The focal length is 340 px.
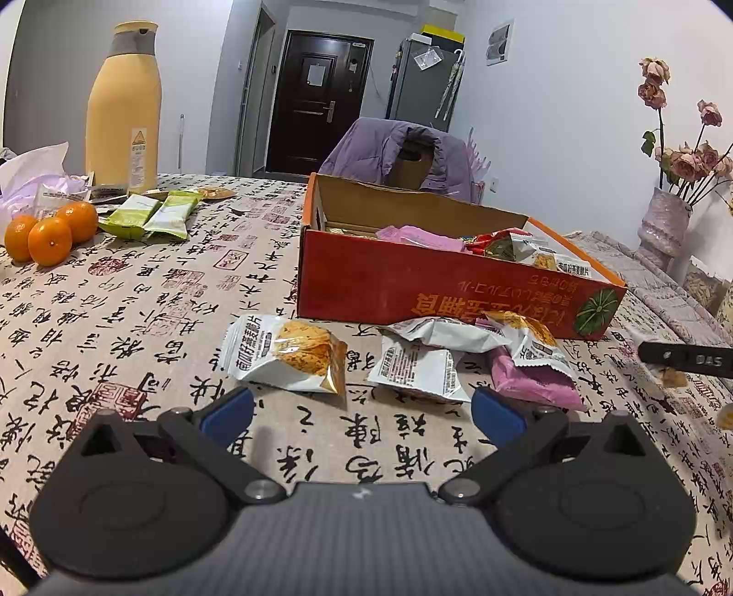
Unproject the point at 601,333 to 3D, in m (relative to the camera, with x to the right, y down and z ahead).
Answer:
(0.261, 0.031, 0.309)

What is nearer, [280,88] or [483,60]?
[483,60]

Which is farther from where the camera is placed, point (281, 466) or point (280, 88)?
point (280, 88)

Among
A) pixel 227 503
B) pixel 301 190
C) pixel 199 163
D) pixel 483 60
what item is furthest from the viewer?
pixel 199 163

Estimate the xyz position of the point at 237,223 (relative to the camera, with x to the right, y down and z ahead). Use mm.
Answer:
(-162, -106, 411)

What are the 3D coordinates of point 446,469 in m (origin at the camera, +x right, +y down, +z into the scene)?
(0.044, 0.085, 0.160)

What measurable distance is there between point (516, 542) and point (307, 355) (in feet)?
0.514

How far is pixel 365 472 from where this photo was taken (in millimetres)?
153

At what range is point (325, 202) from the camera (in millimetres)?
431

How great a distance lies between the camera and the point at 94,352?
6.81 inches

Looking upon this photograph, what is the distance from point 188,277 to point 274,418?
0.569ft

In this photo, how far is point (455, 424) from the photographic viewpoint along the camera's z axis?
0.622 feet

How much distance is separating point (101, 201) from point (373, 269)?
408 mm

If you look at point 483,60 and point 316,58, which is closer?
point 483,60

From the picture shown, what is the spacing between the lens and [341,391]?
0.192m

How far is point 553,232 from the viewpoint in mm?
415

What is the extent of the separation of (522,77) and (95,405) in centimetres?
221.9

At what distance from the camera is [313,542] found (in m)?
0.045

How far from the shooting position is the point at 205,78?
2.006 m

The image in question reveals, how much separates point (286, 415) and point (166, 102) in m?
2.936

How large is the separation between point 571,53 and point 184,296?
178.7cm

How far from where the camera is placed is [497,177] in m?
1.842

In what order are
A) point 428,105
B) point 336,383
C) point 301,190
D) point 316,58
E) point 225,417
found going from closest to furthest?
point 225,417
point 336,383
point 301,190
point 428,105
point 316,58
